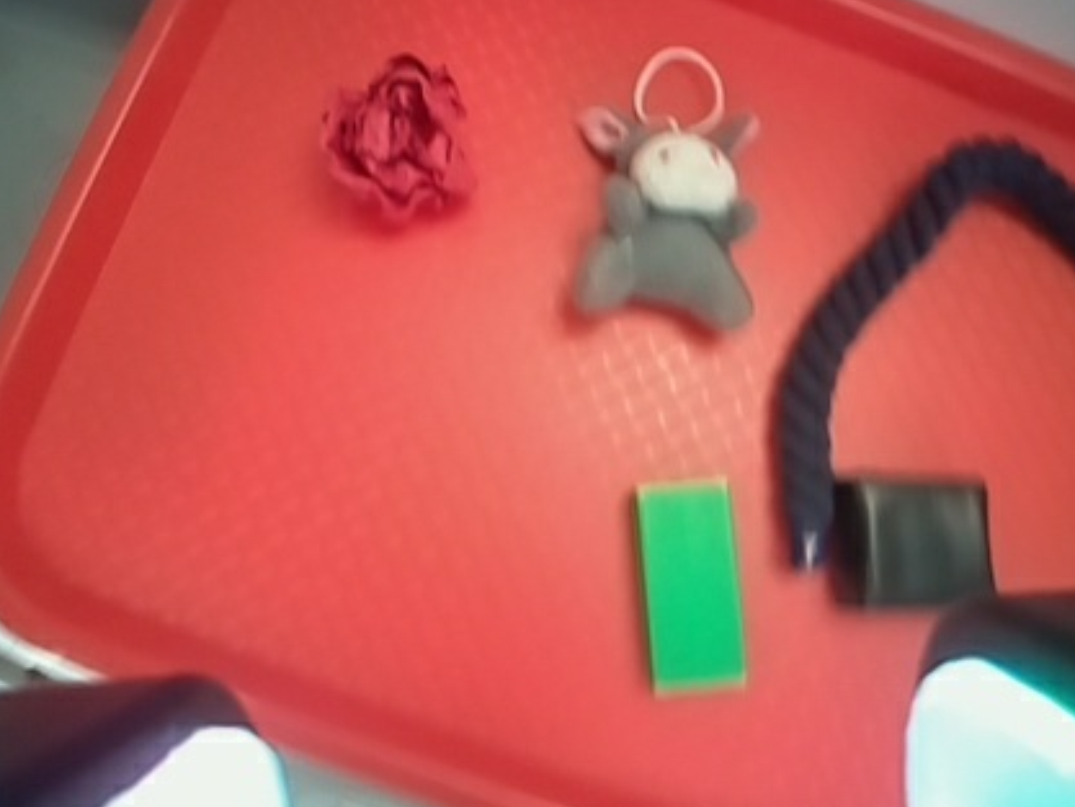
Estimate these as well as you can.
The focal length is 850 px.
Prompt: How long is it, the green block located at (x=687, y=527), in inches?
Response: 2.5 inches

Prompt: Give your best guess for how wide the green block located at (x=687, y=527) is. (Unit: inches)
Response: 1.1 inches

